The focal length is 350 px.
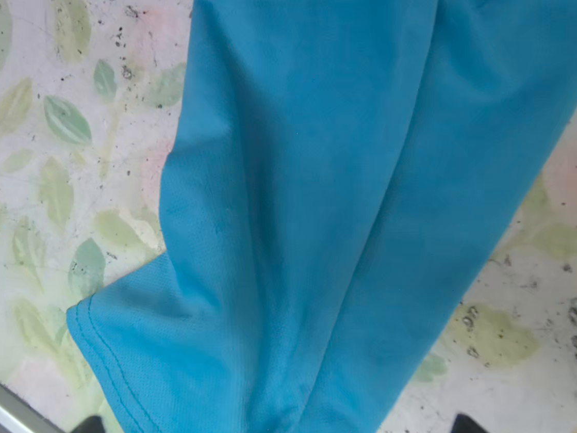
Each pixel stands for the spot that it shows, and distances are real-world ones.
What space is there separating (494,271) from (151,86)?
0.698 ft

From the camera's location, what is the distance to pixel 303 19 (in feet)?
0.608

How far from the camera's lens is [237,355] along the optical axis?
173 mm

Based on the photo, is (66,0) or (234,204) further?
(66,0)

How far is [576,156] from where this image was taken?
7.32 inches

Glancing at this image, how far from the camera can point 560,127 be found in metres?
0.182

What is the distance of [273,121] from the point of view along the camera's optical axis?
0.185m

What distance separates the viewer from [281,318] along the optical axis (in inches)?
7.15

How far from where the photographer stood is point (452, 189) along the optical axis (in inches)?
7.25

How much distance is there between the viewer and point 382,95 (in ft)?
0.589

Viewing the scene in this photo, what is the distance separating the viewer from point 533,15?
180 mm

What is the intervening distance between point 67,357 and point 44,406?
34 mm

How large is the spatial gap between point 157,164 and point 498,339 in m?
0.209

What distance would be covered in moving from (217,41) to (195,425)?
191mm

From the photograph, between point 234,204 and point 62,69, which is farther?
point 62,69

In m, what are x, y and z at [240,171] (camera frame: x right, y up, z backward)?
(-0.025, 0.021, -0.178)

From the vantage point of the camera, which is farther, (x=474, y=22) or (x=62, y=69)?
(x=62, y=69)

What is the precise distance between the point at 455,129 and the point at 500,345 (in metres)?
0.110

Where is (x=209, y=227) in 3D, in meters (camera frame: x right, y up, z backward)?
(-0.040, -0.006, -0.170)

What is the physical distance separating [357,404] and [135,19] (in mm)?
237

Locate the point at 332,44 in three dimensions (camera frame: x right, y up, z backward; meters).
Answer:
(0.022, 0.082, -0.184)
